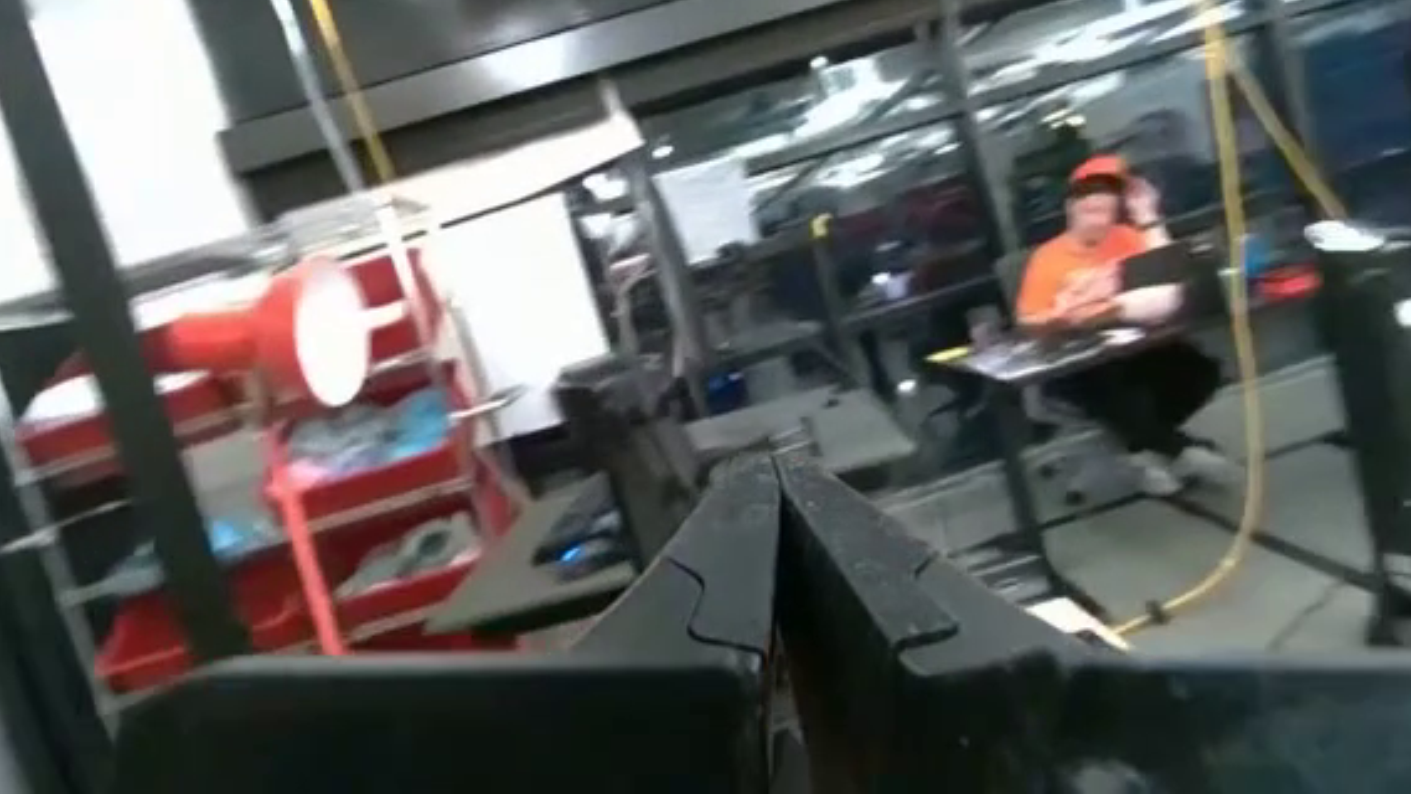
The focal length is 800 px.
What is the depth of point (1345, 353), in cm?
185.2
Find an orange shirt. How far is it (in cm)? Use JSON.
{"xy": [1062, 259], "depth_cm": 303.8}
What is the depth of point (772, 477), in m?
0.095
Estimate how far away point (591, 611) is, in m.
1.208
